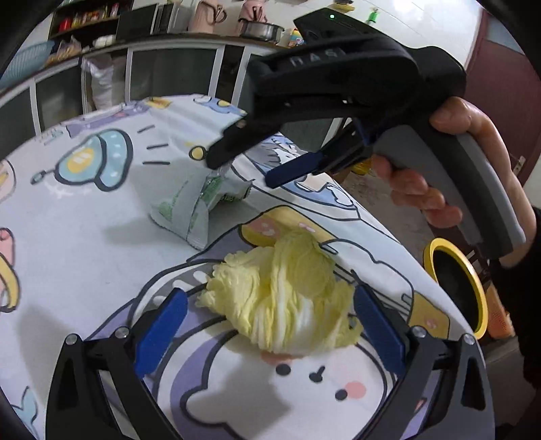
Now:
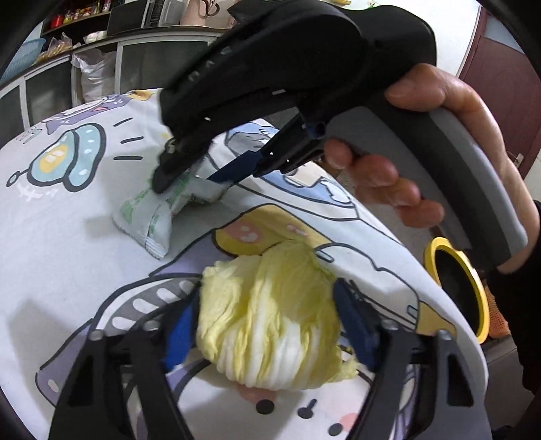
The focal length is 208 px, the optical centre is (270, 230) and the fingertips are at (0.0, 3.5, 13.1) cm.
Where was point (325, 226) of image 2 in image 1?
[330, 225]
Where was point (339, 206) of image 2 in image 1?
[343, 208]
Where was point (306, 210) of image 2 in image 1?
[314, 211]
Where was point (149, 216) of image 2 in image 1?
[188, 212]
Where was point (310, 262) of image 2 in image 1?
[313, 250]
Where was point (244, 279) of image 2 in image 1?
[260, 266]
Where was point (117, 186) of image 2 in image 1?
[150, 188]
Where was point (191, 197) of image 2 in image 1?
[223, 196]
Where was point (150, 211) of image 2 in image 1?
[189, 208]
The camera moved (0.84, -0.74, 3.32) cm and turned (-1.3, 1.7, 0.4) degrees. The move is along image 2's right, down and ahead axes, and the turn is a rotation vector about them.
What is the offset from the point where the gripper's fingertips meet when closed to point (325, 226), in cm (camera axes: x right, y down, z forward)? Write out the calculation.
In image 1: (330, 225)
Lens distortion: small
Without the rotation = (330, 225) rotated by (1.3, -1.7, -0.4) degrees = (323, 220)
Disparity in y = 220 - 226 = -6 px, too small to triangulate
Depth: about 18.5 cm
Right of the camera = (x - centre x) * depth / focal length = (325 - 270) * 18.5 / 208 = 4.9 cm
Down from the camera = (y - centre y) * depth / focal length = (226 - 230) * 18.5 / 208 = -0.4 cm
Offset = (right, down, depth) - fingertips = (4.9, -0.4, 18.5) - (0.0, 3.5, 13.1) = (4.9, -3.9, 5.4) cm
Would closing now pinch that exact spot? no
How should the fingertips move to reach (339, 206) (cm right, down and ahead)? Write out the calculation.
In image 1: (343, 208)
Lens distortion: small
Without the rotation = (343, 208) rotated by (1.3, -1.7, -0.4) degrees = (336, 203)
Disparity in x = 336 - 339 = -3 px, too small to triangulate
Depth: about 21.3 cm
Right of the camera: about 7.4 cm
Down from the camera: about -2.6 cm
Offset = (right, down, depth) - fingertips = (7.4, -2.6, 21.3) - (0.0, 3.5, 13.1) = (7.4, -6.1, 8.2) cm
Would closing now pinch that exact spot? no
